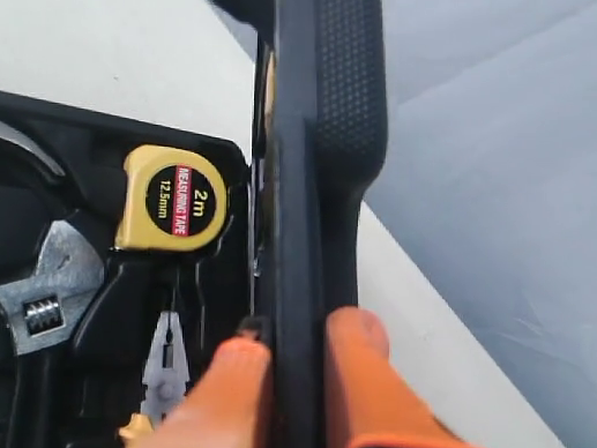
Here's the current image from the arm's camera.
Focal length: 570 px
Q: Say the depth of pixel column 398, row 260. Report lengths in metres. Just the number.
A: 0.433
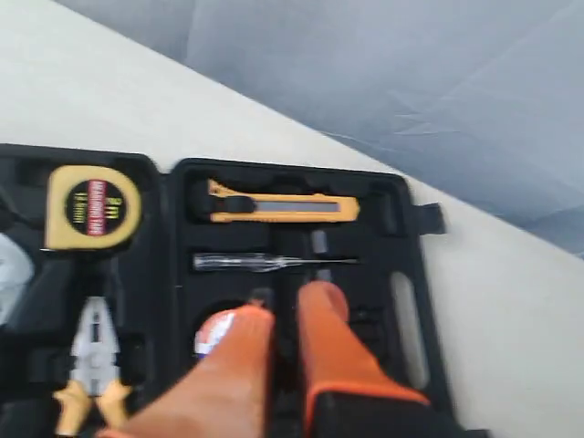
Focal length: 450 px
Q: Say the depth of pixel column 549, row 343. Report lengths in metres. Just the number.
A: 0.438
